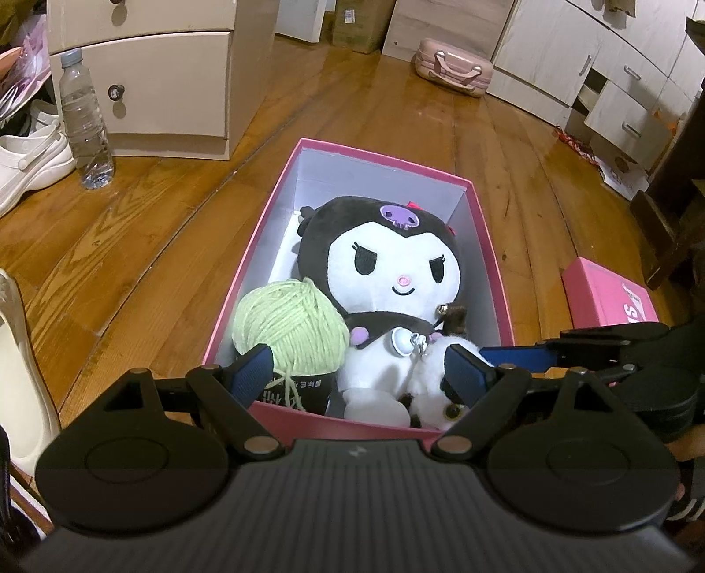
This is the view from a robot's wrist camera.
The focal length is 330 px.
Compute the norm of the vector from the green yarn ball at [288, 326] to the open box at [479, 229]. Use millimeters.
Roughly 219 mm.

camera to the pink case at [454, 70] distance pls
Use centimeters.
Depth: 92.9 cm.

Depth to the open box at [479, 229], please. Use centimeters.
Maybe 31.5 cm.

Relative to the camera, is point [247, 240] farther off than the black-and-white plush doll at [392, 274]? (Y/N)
Y

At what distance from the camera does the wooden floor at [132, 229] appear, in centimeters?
Somewhere near 34.1 cm.

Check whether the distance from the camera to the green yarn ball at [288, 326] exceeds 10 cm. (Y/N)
Y

